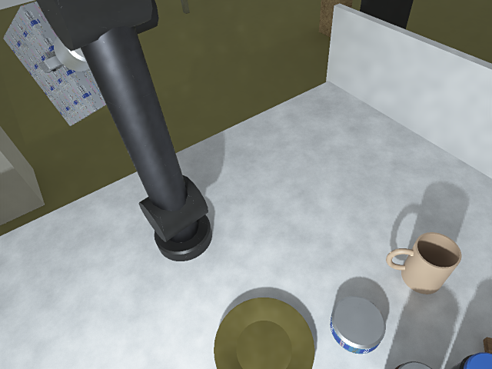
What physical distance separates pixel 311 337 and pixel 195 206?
0.975 ft

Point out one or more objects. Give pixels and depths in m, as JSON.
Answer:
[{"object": "mug", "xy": [421, 270], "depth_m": 0.569}, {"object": "box", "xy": [64, 81], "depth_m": 0.710}]

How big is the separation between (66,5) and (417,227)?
2.271 feet

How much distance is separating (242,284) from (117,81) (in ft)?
1.372

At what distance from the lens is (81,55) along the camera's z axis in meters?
0.620

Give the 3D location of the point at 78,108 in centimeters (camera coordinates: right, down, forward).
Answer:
(-36.4, -16.6, 74.4)

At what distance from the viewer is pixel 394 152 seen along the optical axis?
850 mm

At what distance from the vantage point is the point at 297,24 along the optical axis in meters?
2.752

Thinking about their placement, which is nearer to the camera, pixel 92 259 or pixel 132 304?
pixel 132 304

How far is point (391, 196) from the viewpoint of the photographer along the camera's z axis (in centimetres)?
76.0

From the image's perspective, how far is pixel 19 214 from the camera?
1612 millimetres

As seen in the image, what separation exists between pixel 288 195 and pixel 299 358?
347 millimetres

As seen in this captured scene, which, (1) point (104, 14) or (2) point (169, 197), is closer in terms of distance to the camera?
(1) point (104, 14)

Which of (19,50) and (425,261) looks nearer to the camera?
(425,261)

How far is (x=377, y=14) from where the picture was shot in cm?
192.2

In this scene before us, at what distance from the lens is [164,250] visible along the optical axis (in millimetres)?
674

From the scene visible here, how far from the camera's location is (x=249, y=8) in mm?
3053

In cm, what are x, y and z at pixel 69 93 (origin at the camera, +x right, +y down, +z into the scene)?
(-37.3, -19.3, 72.6)
